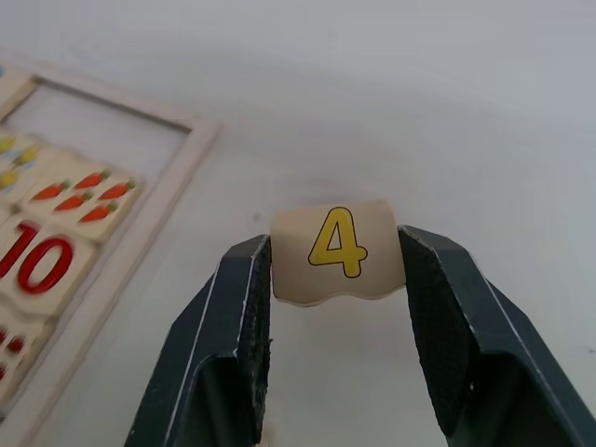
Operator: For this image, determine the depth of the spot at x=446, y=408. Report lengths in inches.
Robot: Roughly 3 inches.
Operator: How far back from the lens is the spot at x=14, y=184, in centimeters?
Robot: Maybe 13 centimeters.
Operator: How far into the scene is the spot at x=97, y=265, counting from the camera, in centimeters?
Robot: Roughly 12 centimeters.
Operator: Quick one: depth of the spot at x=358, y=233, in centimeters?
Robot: Roughly 10 centimeters from the viewpoint.
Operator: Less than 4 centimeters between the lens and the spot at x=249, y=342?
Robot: Nope.
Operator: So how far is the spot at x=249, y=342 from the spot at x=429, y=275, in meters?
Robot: Close to 0.04 meters.
